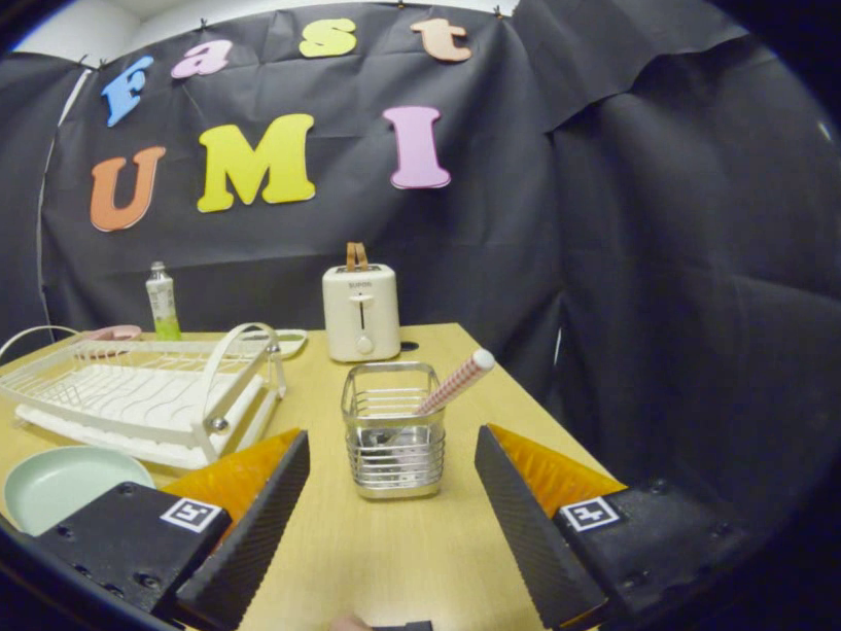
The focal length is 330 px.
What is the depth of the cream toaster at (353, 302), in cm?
53.8
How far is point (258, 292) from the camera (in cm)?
84.3
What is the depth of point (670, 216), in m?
0.441
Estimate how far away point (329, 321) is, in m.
0.541
